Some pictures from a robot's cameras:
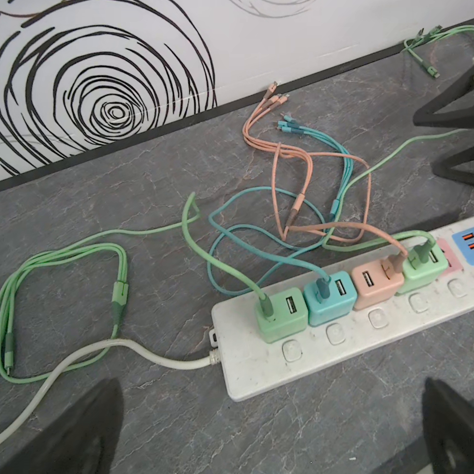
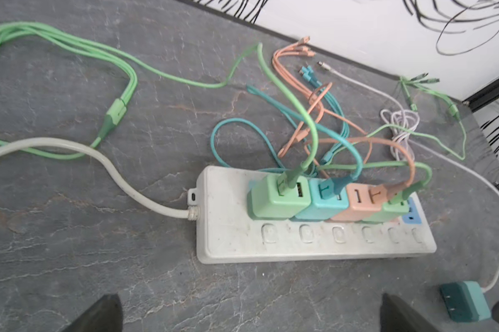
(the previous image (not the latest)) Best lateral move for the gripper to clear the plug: left.
